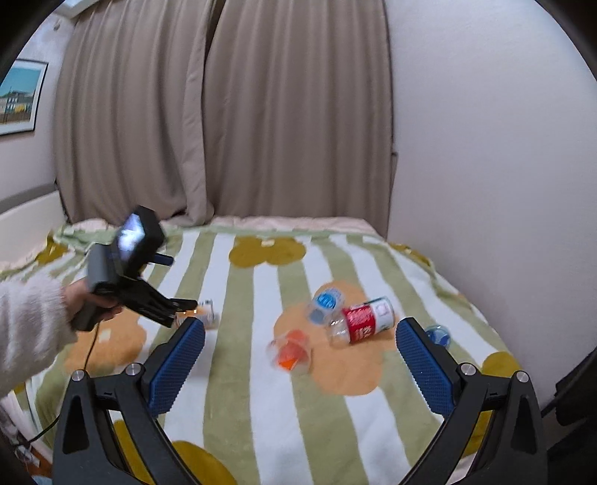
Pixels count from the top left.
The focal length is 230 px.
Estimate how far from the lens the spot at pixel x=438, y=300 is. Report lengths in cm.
48.7
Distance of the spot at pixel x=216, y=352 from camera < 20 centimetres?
no
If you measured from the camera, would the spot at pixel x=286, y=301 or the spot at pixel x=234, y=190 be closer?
spot at pixel x=286, y=301
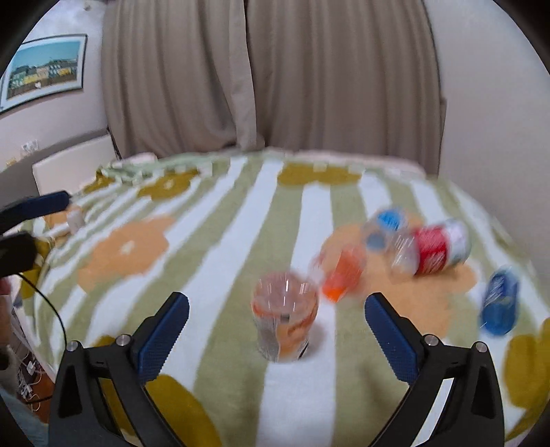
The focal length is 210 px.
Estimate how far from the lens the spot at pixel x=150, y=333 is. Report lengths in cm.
6.9
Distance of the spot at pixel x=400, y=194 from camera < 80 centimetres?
yes
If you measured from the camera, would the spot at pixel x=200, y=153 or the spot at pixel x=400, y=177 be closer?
spot at pixel x=400, y=177
